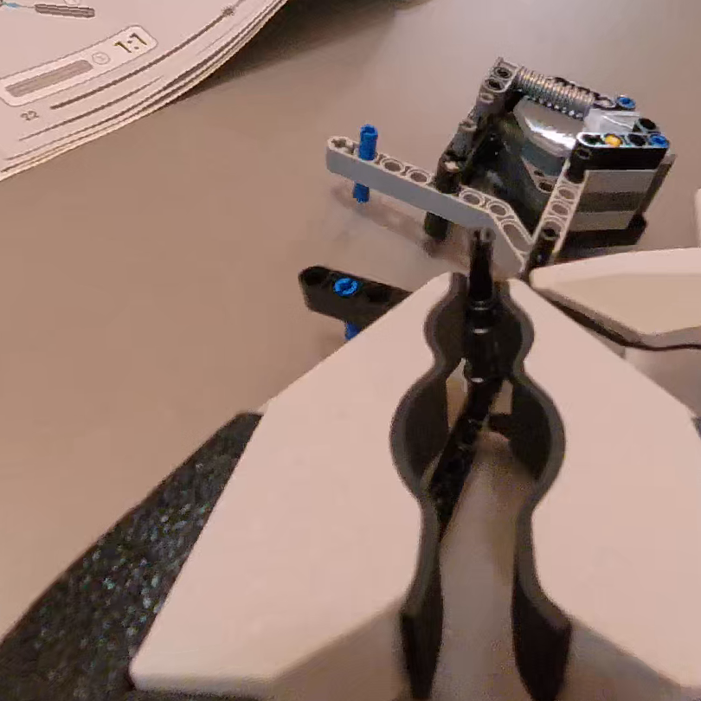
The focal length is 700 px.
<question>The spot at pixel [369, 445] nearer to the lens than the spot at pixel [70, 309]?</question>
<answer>Yep.</answer>
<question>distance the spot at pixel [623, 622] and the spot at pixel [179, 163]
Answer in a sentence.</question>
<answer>It comes to 180 mm.</answer>
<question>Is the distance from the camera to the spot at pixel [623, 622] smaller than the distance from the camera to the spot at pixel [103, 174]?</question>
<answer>Yep.</answer>
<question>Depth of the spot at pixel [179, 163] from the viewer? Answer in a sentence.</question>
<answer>It's 210 mm away.</answer>
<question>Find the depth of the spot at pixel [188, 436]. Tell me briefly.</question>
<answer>Roughly 169 mm from the viewpoint.</answer>
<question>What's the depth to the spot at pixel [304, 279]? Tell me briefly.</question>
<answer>Close to 163 mm.</answer>
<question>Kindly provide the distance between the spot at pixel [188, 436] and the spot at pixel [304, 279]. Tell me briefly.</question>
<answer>Around 44 mm, point to point.</answer>
